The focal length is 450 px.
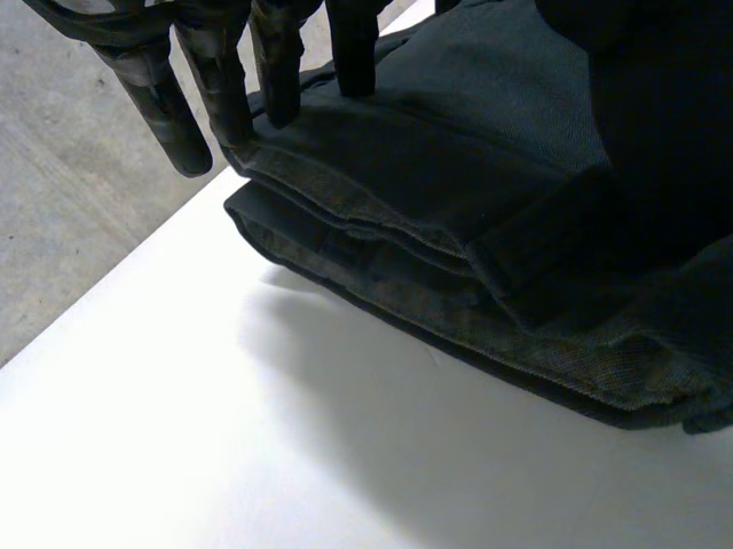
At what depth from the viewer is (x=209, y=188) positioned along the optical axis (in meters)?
0.533

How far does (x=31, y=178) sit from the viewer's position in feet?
1.504

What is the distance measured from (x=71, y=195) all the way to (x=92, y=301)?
0.428 ft

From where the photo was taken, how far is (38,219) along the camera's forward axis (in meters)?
0.466

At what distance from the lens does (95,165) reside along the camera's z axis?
49.1cm

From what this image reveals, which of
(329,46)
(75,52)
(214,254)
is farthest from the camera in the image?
(329,46)

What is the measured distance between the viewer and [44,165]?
0.464m

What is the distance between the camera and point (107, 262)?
1.664ft

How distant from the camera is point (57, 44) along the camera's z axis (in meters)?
0.459

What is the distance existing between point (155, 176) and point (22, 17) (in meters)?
0.185

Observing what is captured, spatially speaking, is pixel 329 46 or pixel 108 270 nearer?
pixel 108 270

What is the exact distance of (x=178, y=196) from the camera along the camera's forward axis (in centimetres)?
54.8

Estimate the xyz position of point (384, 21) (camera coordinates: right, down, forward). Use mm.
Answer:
(26, -405, 702)

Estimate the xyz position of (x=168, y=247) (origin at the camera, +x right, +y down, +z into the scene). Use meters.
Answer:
(-0.196, -0.030, 0.442)

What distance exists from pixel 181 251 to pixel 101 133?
0.632 feet

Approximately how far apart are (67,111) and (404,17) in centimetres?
46.8

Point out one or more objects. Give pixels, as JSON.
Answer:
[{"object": "dark garment", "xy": [482, 206]}]
